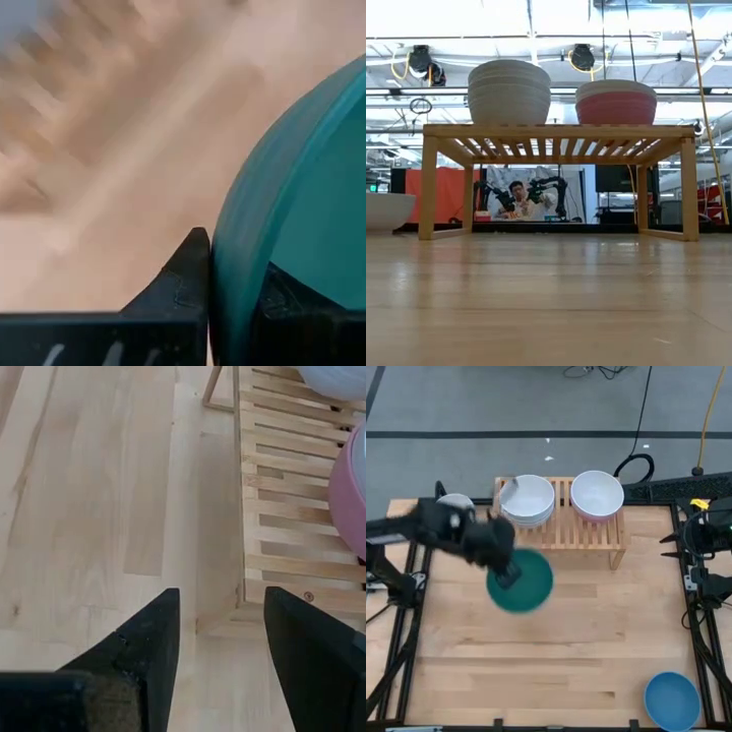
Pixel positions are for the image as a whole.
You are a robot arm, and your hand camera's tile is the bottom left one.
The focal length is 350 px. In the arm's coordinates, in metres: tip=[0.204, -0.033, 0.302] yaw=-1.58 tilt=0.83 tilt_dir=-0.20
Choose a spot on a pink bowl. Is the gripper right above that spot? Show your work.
Pink bowl: at (362, 526)
Spot straight below the gripper: (138, 676)
Error right in the image ≈ 0.141 m
Error up in the image ≈ 0.092 m
Image right, in the arm's axes = (cos(yaw), sin(yaw)) = (cos(-1.58), sin(-1.58)) = (-0.009, -1.000)
Image up, in the arm's axes = (-sin(yaw), cos(yaw)) = (1.000, -0.009)
Move = error right · image right + error up · image up = 0.141 · (-0.009, -1.000) + 0.092 · (1.000, -0.009) = (0.091, -0.142) m
New position = tip + move = (0.204, -0.033) + (0.091, -0.142) = (0.295, -0.175) m
Distance to move = √(0.091² + (-0.142)²) = 0.169 m
Lined up (within 0.02 m)? 0.169 ≥ 0.02, so no
